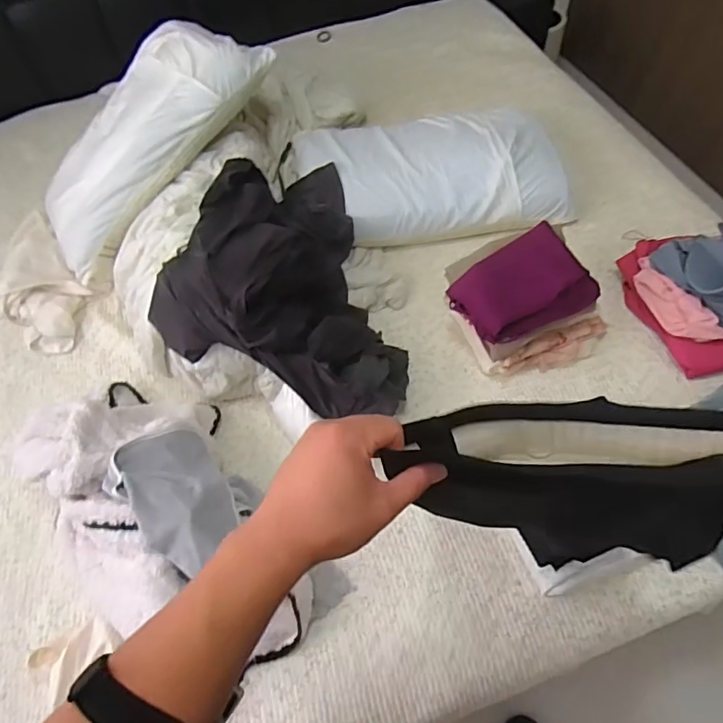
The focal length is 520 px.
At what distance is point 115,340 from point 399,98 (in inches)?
44.54

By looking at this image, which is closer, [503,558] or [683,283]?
[503,558]

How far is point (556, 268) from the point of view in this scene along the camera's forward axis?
97.8 centimetres

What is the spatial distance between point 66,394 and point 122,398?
16.2cm

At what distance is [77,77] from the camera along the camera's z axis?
1.714 m

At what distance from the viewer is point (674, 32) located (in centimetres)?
192.5

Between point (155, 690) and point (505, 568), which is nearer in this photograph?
point (155, 690)

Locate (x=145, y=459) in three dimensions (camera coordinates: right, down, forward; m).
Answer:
(-0.356, 0.162, 0.857)

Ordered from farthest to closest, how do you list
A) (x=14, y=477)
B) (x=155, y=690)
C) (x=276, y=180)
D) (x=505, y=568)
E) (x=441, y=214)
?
(x=276, y=180) > (x=441, y=214) > (x=14, y=477) > (x=505, y=568) > (x=155, y=690)

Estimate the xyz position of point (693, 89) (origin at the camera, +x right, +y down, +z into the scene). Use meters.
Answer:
(1.244, -1.020, 1.948)

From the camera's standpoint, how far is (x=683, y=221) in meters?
1.241

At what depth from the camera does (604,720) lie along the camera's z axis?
124.0 centimetres

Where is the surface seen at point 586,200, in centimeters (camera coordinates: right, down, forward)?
(59.1, -42.3, 136.4)

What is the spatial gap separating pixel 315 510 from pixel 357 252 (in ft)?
3.285

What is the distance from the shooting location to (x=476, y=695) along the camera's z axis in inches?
31.82

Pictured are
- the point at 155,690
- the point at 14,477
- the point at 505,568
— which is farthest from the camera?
the point at 14,477

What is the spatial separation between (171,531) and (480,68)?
1.606m

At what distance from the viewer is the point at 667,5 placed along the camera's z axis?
190.7 centimetres

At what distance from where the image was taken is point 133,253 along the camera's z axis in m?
1.138

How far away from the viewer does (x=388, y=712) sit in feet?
2.610

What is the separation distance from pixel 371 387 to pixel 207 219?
1.590 ft

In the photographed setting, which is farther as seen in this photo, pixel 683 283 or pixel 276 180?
pixel 276 180

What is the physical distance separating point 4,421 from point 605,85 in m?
2.626
